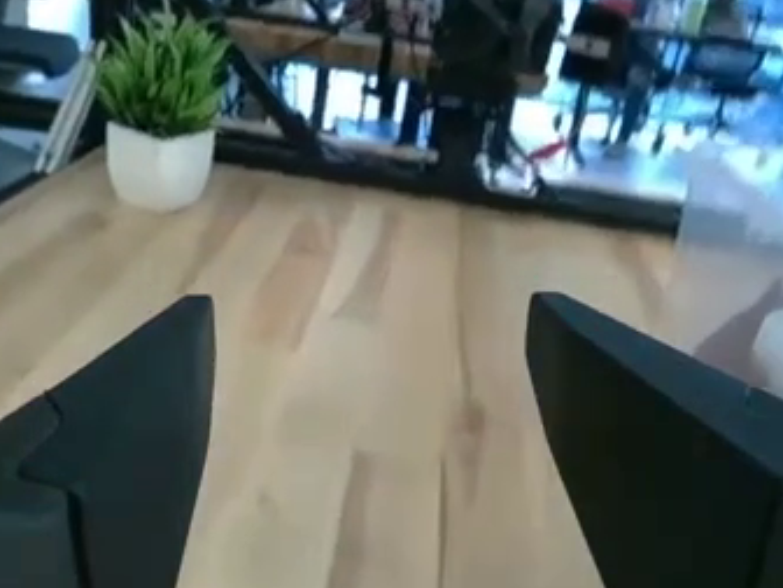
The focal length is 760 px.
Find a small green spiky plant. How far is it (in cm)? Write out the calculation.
Pixel: (161, 61)
Endpoints: (151, 134), (168, 11)
Apparent span = √((168 - 151)² + (134 - 11)²) = 124 px
Physical span ≈ 10.0 cm
Depth = focal length · physical span / apparent span = 760 · 10.0 / 124 = 61.3 cm
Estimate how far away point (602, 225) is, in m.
0.75
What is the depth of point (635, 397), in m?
0.08
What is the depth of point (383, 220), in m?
0.69
